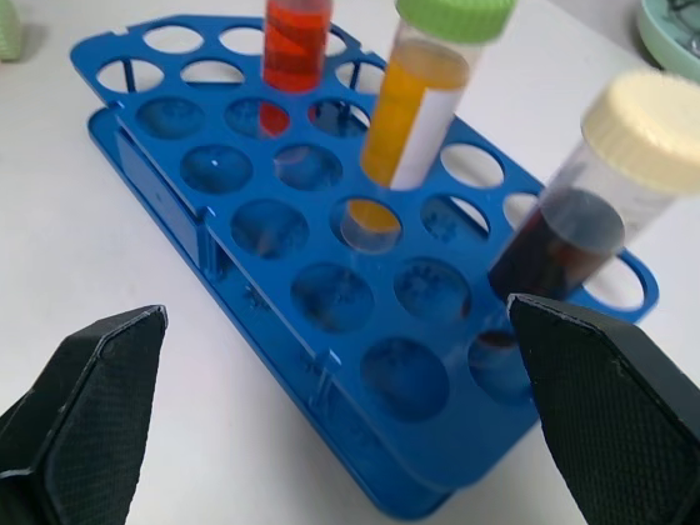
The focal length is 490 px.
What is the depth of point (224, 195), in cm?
18.1
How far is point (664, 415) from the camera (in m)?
0.060
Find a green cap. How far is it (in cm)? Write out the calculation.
Position in the image: (456, 14)
Opposite edges: (400, 15), (510, 15)
Apparent size = 510 - 400 = 110 px
Actual size ≈ 3.1 cm
Distance from the camera = focal length · actual size / apparent size = 490 · 3.1 / 110 = 13.8 cm
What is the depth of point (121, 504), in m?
0.075
